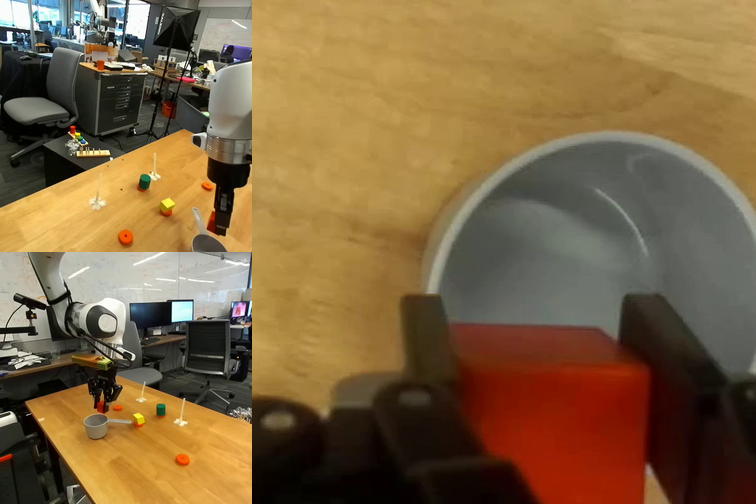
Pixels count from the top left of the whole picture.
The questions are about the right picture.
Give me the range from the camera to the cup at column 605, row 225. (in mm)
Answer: It's about 282 millimeters away.
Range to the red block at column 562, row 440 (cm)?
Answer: I'd estimate 15.2 centimeters.
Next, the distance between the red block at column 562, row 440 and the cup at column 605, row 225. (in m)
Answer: Just about 0.137 meters.
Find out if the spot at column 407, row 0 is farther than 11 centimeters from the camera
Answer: Yes.
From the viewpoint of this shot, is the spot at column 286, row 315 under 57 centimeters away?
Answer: Yes.
